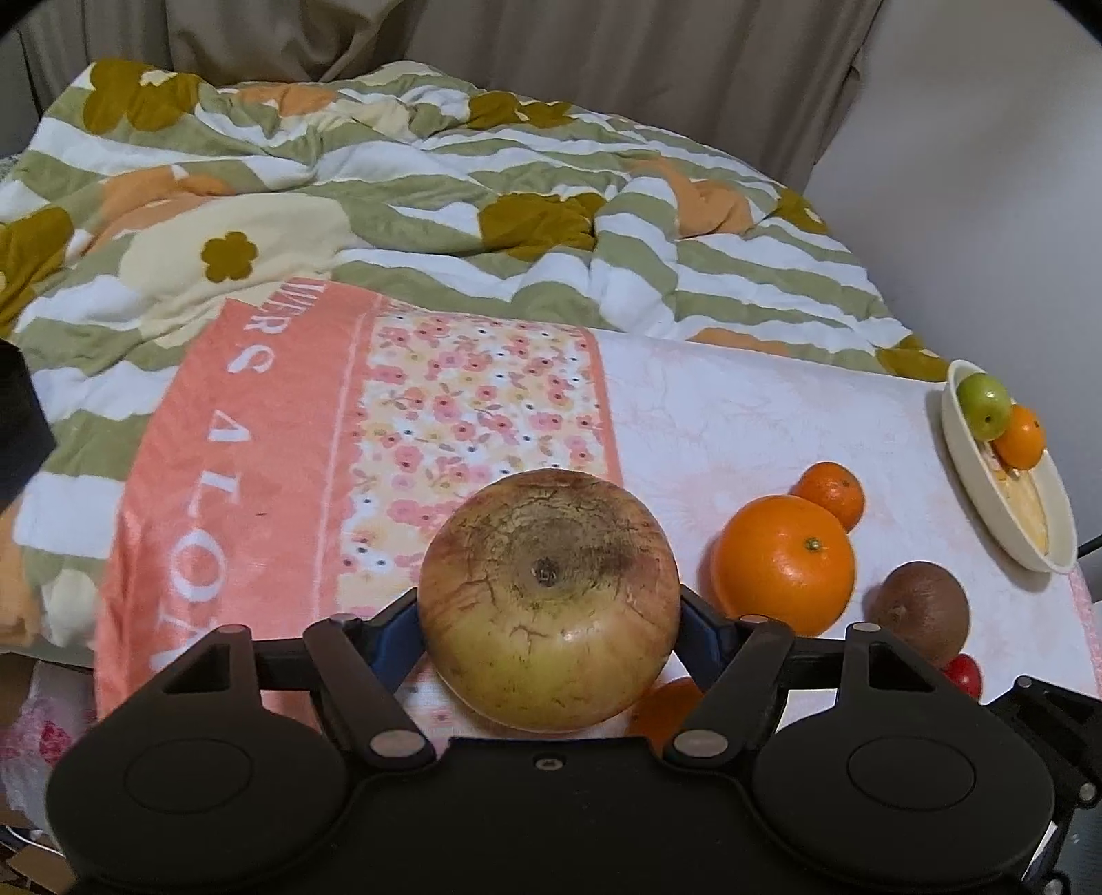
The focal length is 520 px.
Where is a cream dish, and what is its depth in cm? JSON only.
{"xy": [965, 448], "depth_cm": 26.5}
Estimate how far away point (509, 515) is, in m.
0.124
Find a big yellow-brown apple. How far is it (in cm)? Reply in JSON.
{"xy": [549, 599], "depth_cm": 11.0}
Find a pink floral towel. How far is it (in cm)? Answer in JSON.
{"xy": [290, 441], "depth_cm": 17.8}
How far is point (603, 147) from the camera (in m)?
0.808
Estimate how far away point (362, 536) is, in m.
0.172
